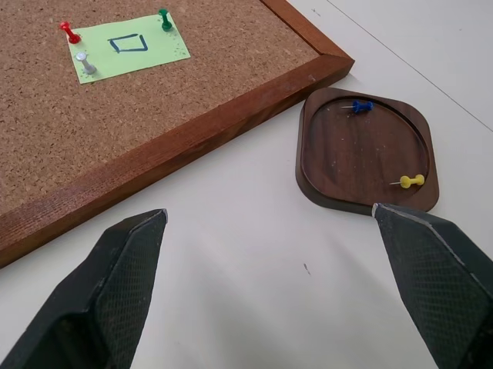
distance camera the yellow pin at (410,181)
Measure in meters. 0.182 meters
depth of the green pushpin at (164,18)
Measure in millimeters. 215 millimeters
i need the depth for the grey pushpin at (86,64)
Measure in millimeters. 191 millimeters
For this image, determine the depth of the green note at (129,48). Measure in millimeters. 210 millimeters
